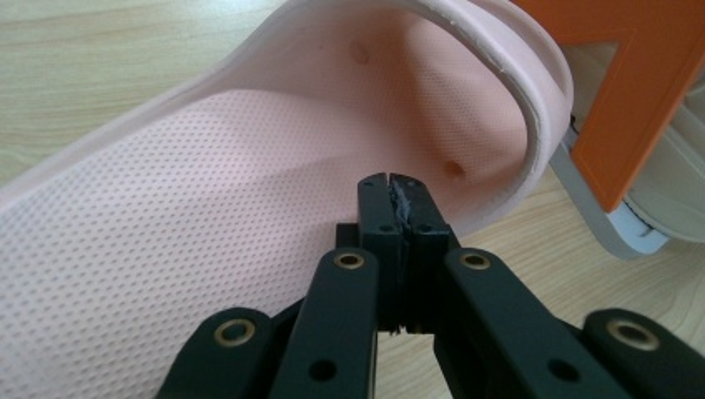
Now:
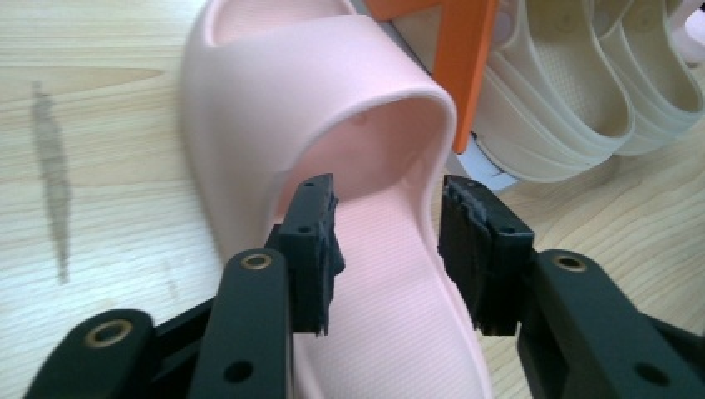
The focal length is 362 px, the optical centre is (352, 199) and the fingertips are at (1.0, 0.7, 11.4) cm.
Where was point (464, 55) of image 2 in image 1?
[646, 109]
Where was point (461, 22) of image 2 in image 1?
[650, 71]
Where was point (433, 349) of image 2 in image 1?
out of view
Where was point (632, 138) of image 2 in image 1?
out of view
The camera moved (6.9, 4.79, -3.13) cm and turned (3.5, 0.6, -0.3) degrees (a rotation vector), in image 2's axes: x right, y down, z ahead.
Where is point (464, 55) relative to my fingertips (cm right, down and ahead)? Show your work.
In image 1: (646, 109)
Lens distortion: small
With the camera's turn undone = (646, 109) rotated by (-3.5, -0.6, 0.3) degrees = (636, 134)
Disparity in x = 636 - 464 = 172 px
Pixels from centre = 636 - 352 = 284 px
Depth = (focal length · move right - pixels from centre · move ahead) / disparity = (362 · 6.9 - 284 · (-3.13)) / 172 = (2497.8 - (-888.92)) / 172 = 3386.72 / 172 = 19.7 cm
Right of the camera = (x - centre x) · depth / focal length = (464 - 352) · 19.7 / 362 = 6.1 cm
Down from the camera = (y - centre y) · depth / focal length = (55 - 199) · 19.7 / 362 = -7.8 cm
Offset = (right, down, depth) - fingertips = (6.1, -7.8, 19.7) - (1.0, 0.7, 11.4) = (5.1, -8.5, 8.3) cm
If I closed now, would that point be between the fingertips? no
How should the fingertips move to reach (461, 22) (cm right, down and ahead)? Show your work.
In image 1: (650, 71)
Lens distortion: small
With the camera's turn undone = (650, 71) rotated by (-3.5, -0.6, 0.3) degrees = (639, 98)
Disparity in x = 639 - 461 = 178 px
Pixels from centre = 639 - 352 = 287 px
Depth = (focal length · move right - pixels from centre · move ahead) / disparity = (362 · 6.9 - 287 · (-3.13)) / 178 = (2497.8 - (-898.31)) / 178 = 3396.11 / 178 = 19.1 cm
Right of the camera = (x - centre x) · depth / focal length = (461 - 352) · 19.1 / 362 = 5.8 cm
Down from the camera = (y - centre y) · depth / focal length = (22 - 199) · 19.1 / 362 = -9.3 cm
Offset = (right, down, depth) - fingertips = (5.8, -9.3, 19.1) - (1.0, 0.7, 11.4) = (4.8, -10.0, 7.7) cm
If I closed now, would that point be between the fingertips? no
